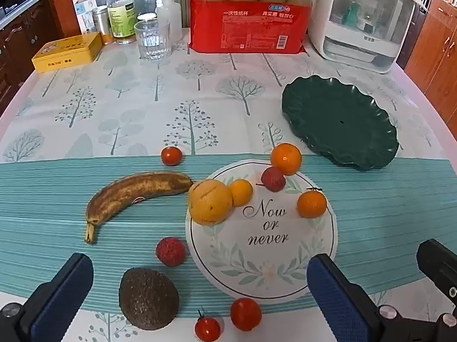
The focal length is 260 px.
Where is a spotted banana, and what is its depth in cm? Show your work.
Pixel: (136, 193)
Opposite edges: (86, 221), (176, 172)
Size in pixels = √((176 − 86)² + (221 − 172)²) = 102 px
True size ≈ 13.3 cm
Distance = focal length × true size / size in pixels = 260 × 13.3 / 102 = 33.9 cm
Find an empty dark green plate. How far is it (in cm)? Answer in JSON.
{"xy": [339, 128], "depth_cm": 40.9}
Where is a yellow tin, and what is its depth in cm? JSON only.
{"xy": [68, 52], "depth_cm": 53.1}
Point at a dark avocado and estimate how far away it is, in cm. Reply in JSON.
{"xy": [149, 298], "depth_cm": 22.5}
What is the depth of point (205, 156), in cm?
38.5
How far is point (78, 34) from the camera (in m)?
0.631
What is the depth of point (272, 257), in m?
0.296
